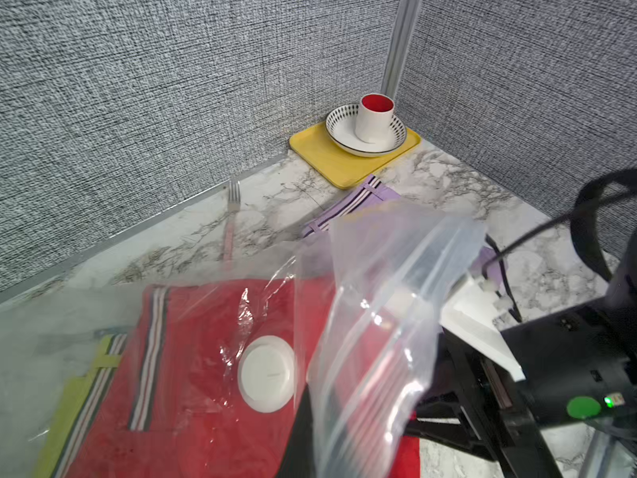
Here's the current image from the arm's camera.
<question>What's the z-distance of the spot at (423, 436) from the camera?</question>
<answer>191 millimeters.</answer>
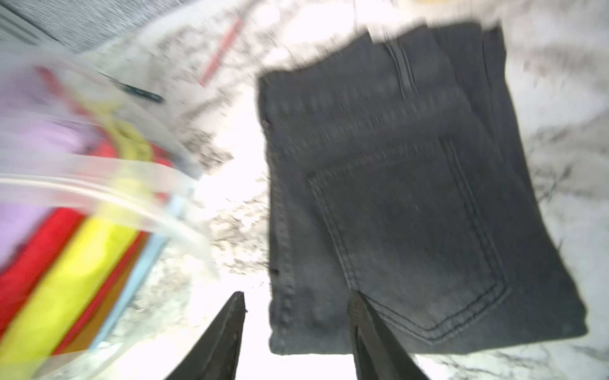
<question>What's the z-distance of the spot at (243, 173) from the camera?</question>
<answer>286 millimeters.</answer>
